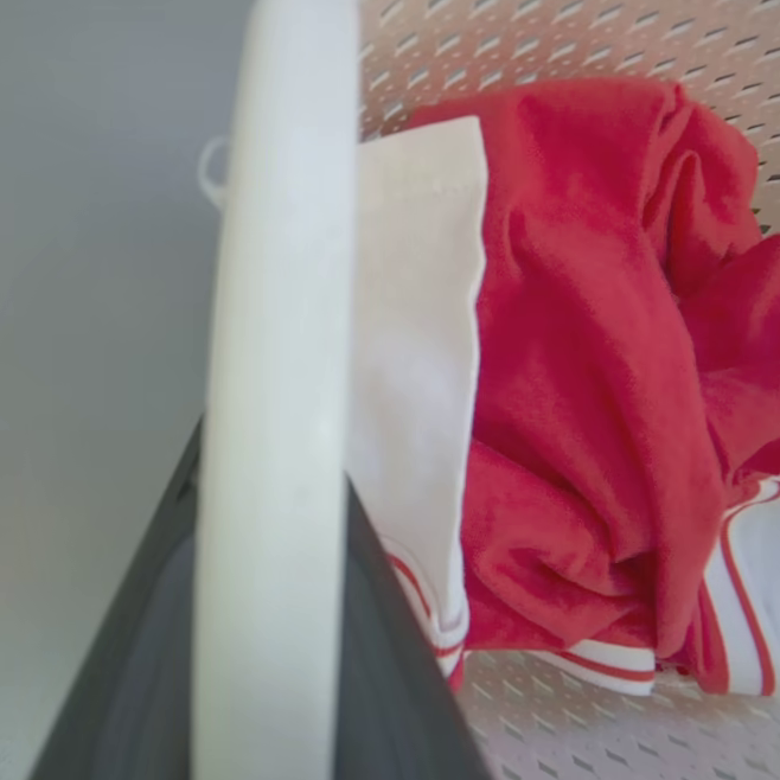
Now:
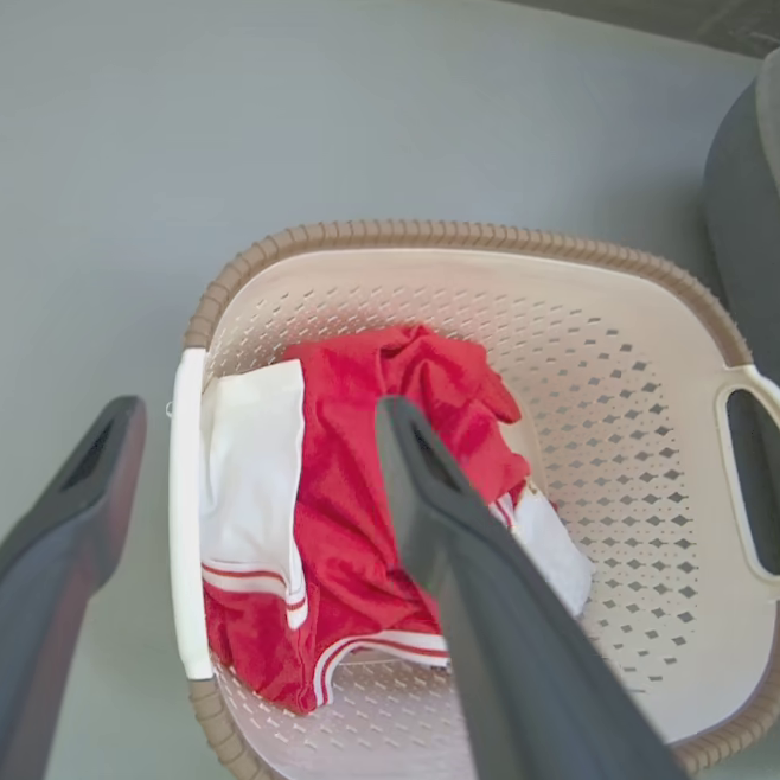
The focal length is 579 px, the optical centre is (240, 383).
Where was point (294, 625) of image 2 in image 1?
moved
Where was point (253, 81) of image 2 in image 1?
out of view
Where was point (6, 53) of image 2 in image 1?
out of view
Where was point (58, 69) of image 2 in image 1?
out of view
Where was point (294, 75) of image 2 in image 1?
out of view
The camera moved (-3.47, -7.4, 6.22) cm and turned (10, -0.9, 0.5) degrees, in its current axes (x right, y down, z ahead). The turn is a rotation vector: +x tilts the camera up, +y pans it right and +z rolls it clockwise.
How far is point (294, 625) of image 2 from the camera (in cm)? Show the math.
Match in image 1: it moved, so can't triangulate
Depth by eye ≈ 25.0 cm
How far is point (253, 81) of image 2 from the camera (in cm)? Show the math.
Match in image 1: out of view, so can't triangulate
Depth by eye ≈ 40.8 cm
